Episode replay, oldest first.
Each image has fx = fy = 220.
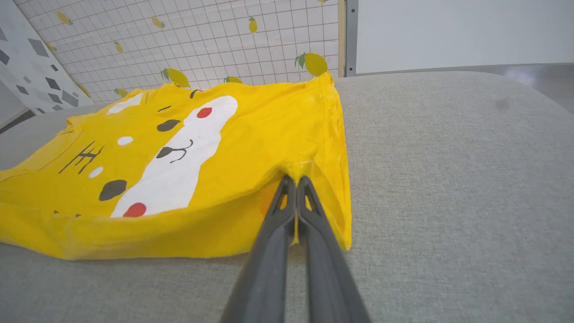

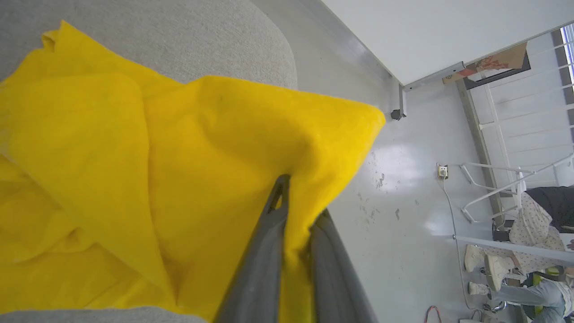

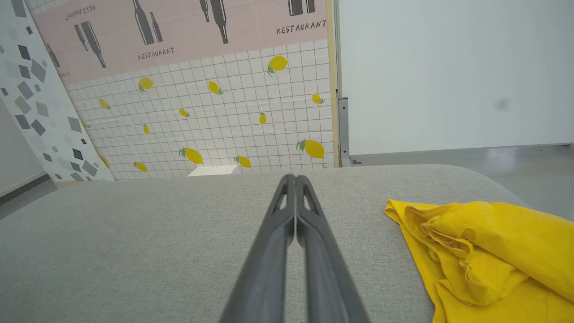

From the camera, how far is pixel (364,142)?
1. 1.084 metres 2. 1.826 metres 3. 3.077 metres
1. 1.084 metres
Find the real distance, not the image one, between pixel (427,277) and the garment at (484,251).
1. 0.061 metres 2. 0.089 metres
1. 0.061 metres
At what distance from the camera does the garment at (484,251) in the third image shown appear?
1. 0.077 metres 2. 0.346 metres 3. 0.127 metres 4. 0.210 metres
4. 0.210 metres
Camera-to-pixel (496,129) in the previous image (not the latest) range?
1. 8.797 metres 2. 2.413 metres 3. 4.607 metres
2. 2.413 metres
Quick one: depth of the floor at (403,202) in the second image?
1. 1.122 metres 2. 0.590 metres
1. 1.122 metres
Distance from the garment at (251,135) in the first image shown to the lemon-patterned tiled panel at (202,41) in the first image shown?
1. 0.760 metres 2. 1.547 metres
1. 0.760 metres
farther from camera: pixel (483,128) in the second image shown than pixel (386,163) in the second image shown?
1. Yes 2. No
1. Yes
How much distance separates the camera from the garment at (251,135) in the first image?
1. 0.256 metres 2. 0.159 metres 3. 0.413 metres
1. 0.256 metres
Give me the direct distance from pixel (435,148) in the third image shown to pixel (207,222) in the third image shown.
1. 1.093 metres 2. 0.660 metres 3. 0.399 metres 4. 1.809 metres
1. 1.093 metres
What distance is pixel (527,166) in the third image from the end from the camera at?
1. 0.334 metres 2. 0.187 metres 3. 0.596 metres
2. 0.187 metres
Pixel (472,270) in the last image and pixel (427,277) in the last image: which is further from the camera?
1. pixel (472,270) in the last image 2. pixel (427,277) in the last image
2. pixel (427,277) in the last image
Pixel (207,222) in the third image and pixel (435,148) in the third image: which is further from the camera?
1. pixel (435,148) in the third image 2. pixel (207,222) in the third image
1. pixel (435,148) in the third image
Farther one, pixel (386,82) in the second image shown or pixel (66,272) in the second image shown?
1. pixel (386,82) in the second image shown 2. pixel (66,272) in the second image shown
1. pixel (386,82) in the second image shown
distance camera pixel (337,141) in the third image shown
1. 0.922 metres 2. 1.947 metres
1. 0.922 metres
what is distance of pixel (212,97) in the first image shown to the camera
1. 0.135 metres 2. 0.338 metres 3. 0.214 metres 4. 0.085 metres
2. 0.338 metres
